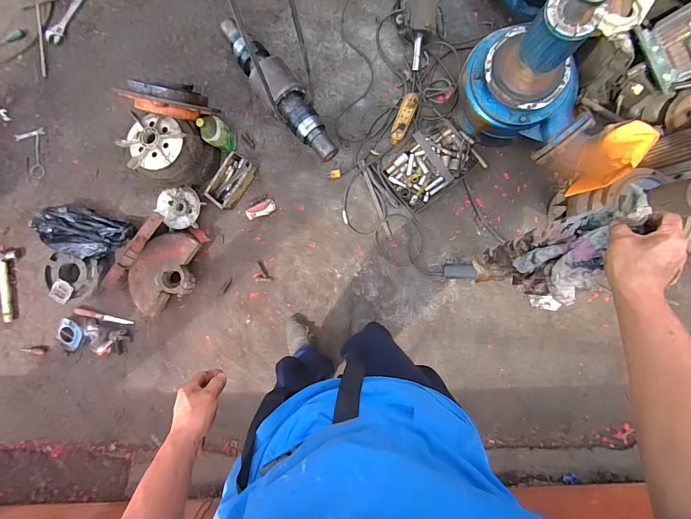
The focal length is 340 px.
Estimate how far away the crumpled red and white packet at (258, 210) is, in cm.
138.5
